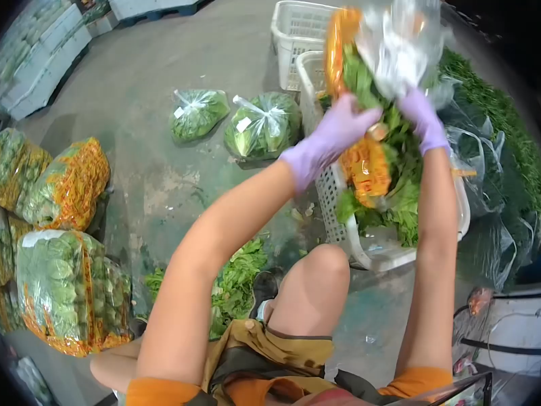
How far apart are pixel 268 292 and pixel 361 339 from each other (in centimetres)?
50.1

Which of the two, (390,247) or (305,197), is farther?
(305,197)

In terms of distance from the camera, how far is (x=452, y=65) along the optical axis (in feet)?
1.975

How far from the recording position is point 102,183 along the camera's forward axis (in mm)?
758

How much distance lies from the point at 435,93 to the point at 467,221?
462 millimetres

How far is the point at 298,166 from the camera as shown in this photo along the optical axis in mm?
231

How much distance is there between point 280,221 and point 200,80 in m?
0.878

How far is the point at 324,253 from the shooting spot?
39.0 cm

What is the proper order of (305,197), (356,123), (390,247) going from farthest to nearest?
(305,197) → (390,247) → (356,123)

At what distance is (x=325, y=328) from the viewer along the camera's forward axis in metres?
0.359

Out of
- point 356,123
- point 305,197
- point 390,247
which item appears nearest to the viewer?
point 356,123

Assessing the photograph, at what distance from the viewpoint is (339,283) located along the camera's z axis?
0.369 metres

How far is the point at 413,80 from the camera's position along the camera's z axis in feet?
0.938

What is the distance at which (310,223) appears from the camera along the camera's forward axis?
0.822 metres

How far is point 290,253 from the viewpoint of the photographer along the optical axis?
79.6cm

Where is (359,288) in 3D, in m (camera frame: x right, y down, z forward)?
(0.361, 0.353, 0.738)

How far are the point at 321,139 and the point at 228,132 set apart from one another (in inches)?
27.12

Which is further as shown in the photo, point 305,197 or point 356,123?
point 305,197

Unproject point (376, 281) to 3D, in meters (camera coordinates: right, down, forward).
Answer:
(0.433, 0.326, 0.731)

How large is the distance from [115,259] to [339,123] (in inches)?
41.84

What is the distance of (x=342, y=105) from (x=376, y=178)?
180 millimetres

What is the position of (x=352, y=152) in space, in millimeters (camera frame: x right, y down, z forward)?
(168, -104, 393)

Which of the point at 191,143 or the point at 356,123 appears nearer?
the point at 356,123
